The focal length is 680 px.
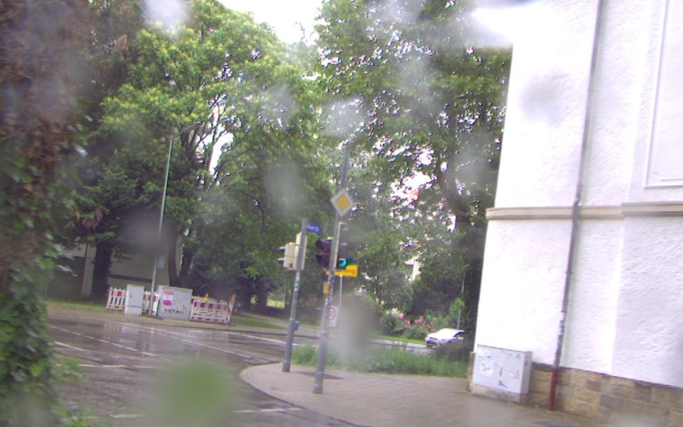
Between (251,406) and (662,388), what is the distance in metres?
7.03

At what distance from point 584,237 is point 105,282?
102 ft

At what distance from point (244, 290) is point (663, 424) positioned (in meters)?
39.2

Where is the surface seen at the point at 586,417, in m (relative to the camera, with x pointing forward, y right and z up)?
(12.62, 4.59, -3.69)

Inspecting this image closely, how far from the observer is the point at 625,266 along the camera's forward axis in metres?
12.5

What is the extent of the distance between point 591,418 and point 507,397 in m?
1.59

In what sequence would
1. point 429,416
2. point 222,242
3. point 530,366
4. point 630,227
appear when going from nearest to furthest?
point 429,416
point 630,227
point 530,366
point 222,242

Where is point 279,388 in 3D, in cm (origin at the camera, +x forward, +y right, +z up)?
(1276, -122, -326)

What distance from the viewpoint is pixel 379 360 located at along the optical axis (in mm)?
17768

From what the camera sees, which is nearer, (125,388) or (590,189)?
(125,388)

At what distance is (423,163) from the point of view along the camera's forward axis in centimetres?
2351

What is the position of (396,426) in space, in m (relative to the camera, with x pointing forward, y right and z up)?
(9.92, 0.82, -3.07)

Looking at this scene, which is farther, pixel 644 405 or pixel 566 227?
pixel 566 227

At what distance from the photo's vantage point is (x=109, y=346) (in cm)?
3045

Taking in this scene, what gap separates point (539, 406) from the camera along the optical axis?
13.2m

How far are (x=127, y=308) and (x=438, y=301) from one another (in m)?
40.9

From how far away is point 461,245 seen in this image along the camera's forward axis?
77.6 feet

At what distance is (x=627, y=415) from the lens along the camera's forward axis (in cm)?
1191

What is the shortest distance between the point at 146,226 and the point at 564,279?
25.5 metres

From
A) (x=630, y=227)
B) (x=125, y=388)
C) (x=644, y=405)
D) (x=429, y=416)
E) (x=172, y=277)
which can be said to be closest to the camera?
(x=125, y=388)

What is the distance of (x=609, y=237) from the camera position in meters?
13.1

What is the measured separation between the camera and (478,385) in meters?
14.0

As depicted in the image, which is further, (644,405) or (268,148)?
(268,148)
